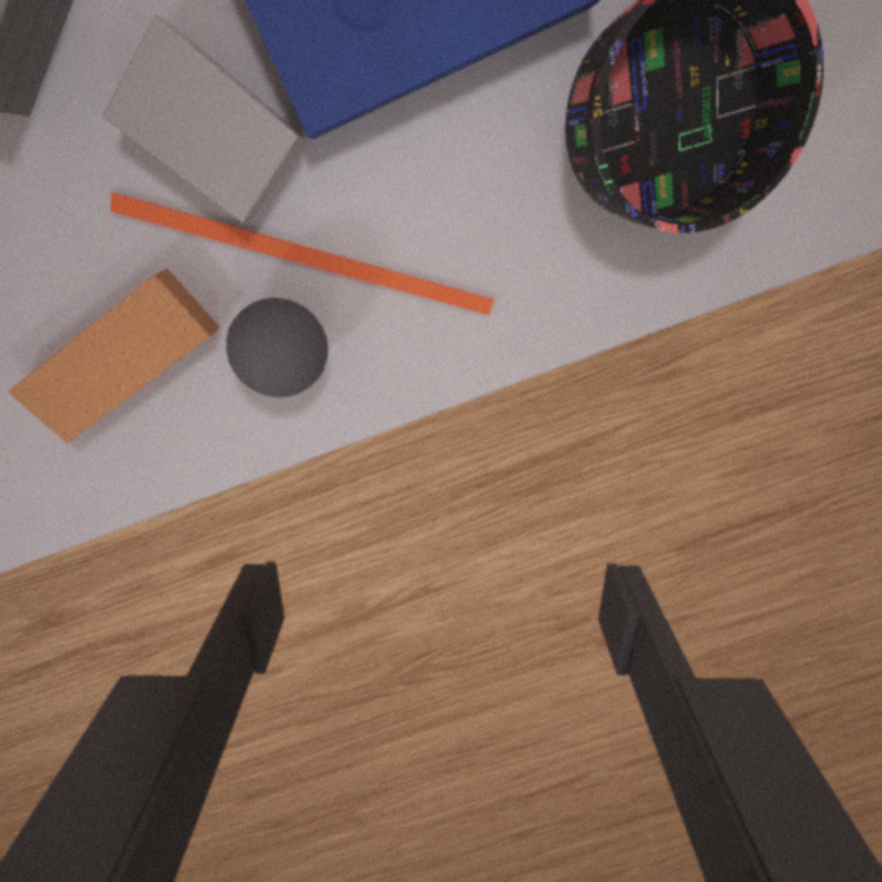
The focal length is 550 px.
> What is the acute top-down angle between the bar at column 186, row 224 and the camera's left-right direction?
Approximately 16 degrees.
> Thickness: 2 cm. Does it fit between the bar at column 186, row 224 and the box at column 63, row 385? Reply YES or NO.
YES.
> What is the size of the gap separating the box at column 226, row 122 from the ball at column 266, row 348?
Approximately 5 cm.
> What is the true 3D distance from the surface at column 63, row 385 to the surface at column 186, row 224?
Approximately 14 cm.
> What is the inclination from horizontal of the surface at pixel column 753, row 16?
Approximately 88 degrees.
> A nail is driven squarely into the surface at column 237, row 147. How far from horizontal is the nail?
Approximately 90 degrees.
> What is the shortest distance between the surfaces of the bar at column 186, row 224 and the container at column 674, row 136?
Approximately 9 cm.
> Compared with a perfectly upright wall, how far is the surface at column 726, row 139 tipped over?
Approximately 90 degrees.
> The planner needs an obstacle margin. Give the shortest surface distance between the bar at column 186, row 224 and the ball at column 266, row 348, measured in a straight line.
Approximately 3 cm.
